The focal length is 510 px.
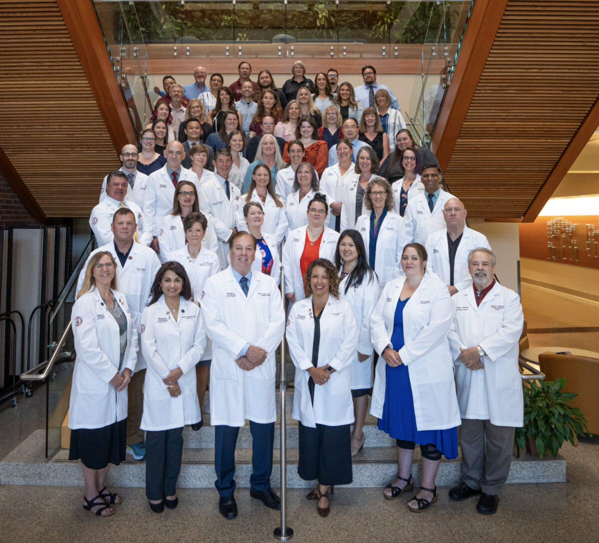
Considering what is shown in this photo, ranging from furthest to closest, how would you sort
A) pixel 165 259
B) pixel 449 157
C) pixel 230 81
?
pixel 230 81 → pixel 449 157 → pixel 165 259

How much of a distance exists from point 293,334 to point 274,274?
3.72 ft

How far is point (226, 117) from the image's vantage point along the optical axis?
636 centimetres

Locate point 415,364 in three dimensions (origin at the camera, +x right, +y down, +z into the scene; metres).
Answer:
(0.80, 0.64, 3.50)

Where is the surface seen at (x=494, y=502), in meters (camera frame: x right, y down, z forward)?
(1.37, 1.61, 3.53)

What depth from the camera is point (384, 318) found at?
3693 mm

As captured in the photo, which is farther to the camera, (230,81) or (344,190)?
(230,81)

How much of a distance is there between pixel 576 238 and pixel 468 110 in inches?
327

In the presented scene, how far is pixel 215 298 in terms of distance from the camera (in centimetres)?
359

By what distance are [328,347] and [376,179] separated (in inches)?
71.5

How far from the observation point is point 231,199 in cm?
543

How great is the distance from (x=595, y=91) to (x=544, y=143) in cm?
81

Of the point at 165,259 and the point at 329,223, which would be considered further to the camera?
the point at 329,223

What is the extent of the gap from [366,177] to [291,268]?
4.40ft

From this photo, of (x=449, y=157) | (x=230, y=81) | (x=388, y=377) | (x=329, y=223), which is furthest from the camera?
(x=230, y=81)

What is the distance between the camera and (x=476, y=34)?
5.41 meters

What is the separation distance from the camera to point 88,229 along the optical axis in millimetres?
8961

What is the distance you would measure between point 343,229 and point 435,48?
3121 mm

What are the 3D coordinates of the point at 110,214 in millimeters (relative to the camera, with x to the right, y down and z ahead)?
(-1720, -522, 4598)

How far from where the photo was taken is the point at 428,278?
3629mm

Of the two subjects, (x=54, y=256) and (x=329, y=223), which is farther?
(x=54, y=256)

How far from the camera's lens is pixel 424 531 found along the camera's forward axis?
326 centimetres

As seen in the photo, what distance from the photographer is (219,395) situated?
3482 millimetres
